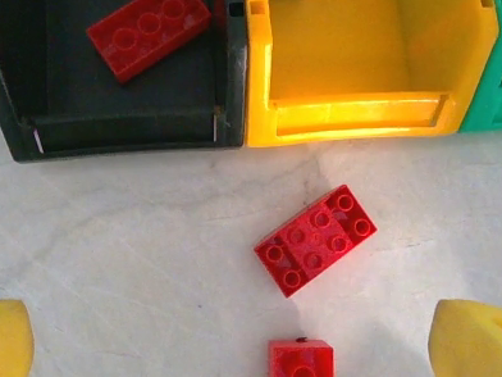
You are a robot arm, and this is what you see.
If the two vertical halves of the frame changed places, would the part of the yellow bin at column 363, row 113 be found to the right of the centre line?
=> no
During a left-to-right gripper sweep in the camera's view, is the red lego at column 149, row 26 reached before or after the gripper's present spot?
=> before
